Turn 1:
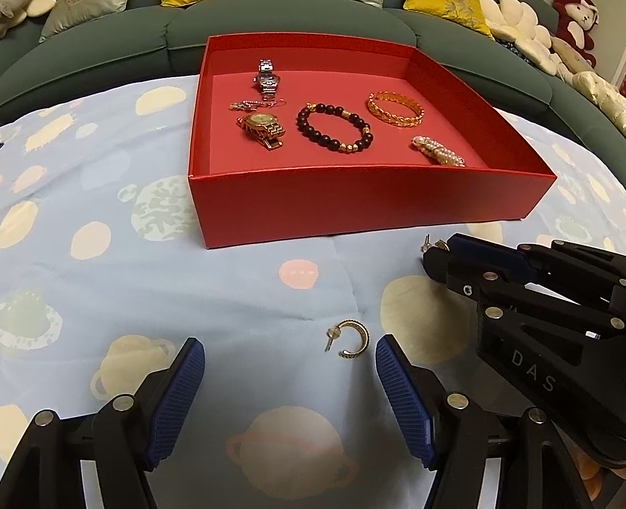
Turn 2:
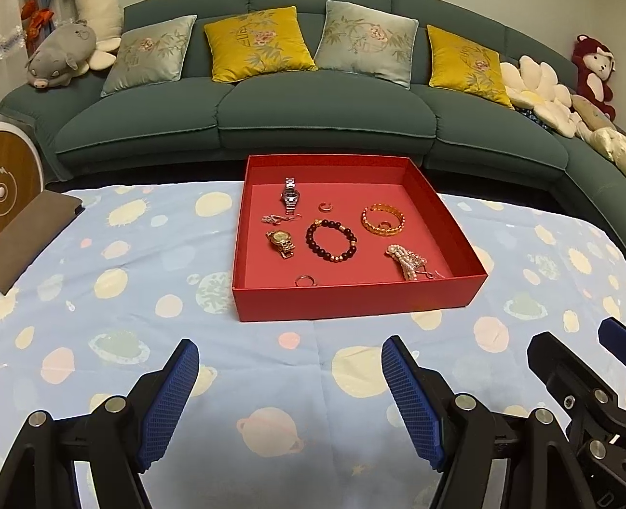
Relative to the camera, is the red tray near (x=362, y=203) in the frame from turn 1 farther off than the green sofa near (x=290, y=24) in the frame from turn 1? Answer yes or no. No
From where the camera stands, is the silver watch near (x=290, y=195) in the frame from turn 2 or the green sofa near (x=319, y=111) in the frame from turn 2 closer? The silver watch, it seems.
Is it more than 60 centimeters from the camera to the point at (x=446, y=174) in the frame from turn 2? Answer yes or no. Yes
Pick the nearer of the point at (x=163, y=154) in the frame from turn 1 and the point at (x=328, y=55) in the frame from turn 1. The point at (x=163, y=154) in the frame from turn 1 is closer to the camera.
